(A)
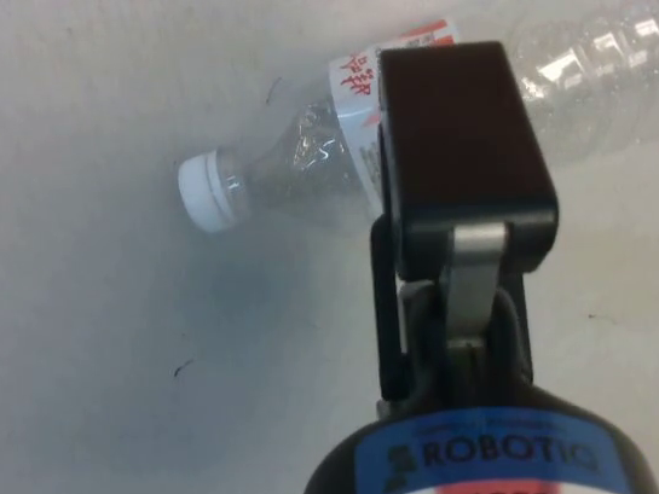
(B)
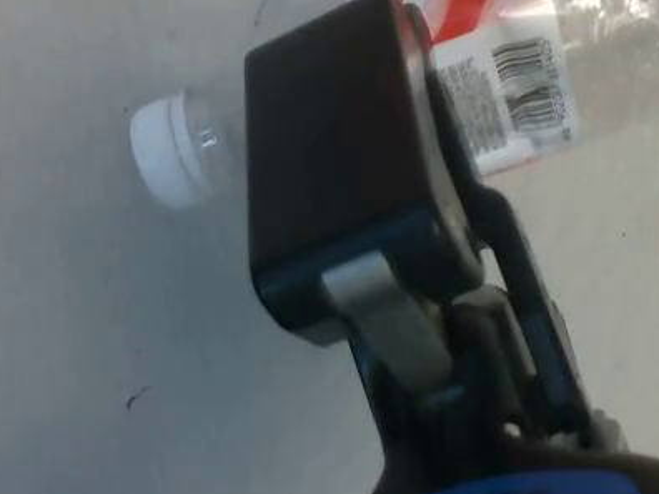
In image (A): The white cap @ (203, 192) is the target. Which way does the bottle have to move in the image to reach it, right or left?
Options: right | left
left
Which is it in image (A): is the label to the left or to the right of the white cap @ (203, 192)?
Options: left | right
right
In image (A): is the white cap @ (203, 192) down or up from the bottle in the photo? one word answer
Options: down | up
down
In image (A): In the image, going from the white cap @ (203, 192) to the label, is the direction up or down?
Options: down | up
up
